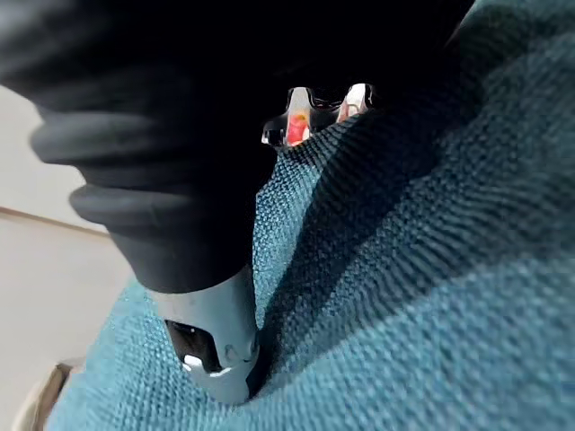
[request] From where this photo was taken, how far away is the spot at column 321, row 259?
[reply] Somewhere near 8.0 centimeters.
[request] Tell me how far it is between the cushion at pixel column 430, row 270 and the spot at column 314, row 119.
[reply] Around 13.8 centimeters, point to point.
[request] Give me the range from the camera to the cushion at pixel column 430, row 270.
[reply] Its depth is about 5.7 centimeters.
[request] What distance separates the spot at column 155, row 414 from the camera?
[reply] Around 8.2 centimeters.
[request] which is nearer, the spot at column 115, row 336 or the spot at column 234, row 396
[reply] I'd say the spot at column 234, row 396.
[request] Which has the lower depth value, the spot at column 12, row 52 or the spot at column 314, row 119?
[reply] The nearer one is the spot at column 12, row 52.
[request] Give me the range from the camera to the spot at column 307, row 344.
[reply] That's 7.0 centimeters.
